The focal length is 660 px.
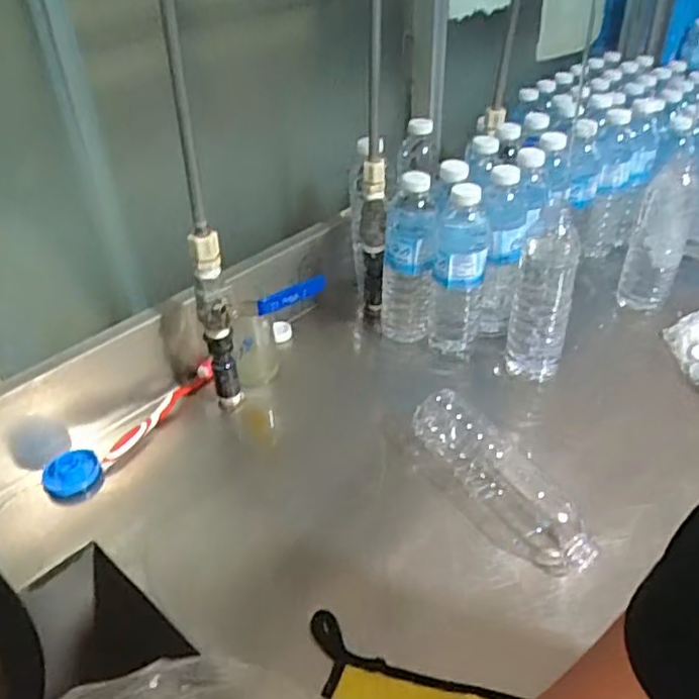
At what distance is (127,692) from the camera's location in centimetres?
44.6

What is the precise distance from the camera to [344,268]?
0.902 metres

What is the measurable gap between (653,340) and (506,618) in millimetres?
469

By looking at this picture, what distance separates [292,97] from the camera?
1.018 metres

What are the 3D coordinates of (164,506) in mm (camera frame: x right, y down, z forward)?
(-174, 148, 620)

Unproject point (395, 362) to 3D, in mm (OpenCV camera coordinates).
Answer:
(55, 15, 788)

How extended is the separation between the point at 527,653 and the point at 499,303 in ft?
1.357

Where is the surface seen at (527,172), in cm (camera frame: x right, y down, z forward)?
(20.6, -20.5, 76.2)

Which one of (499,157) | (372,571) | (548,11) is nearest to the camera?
(372,571)

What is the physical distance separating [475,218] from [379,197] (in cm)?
12.0

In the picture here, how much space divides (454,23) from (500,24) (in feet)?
0.653

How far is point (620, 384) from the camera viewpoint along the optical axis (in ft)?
2.548

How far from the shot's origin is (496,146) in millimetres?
797

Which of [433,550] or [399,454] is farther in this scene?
[399,454]

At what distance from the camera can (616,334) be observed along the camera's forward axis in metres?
0.870

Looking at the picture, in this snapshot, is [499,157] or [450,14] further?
[450,14]

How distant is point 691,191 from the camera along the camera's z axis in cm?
77.6

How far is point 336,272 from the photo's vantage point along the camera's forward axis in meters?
0.893

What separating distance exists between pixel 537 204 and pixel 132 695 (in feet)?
2.133

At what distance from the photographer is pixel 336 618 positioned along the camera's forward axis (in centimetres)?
52.3

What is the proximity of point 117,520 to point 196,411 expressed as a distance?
0.524 ft

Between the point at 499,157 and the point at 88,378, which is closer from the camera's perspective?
the point at 88,378

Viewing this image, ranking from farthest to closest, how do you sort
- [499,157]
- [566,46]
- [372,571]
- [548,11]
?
[566,46], [548,11], [499,157], [372,571]
